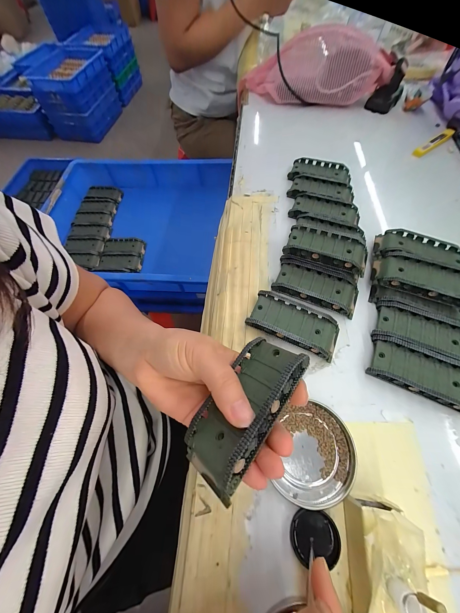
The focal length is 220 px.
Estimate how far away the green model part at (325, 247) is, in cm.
27.8
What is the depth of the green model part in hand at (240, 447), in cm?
14.9
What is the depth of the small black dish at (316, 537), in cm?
17.2
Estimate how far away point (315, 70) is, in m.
0.426
